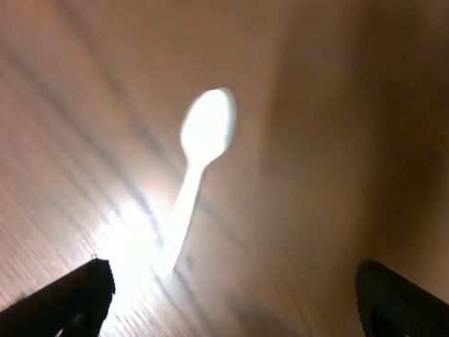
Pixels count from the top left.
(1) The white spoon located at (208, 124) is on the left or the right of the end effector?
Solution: Left
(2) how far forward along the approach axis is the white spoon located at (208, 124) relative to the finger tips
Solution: Roughly 0.182 m
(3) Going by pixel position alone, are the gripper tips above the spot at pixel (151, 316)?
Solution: Yes
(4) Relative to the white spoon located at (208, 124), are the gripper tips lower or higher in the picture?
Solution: Lower
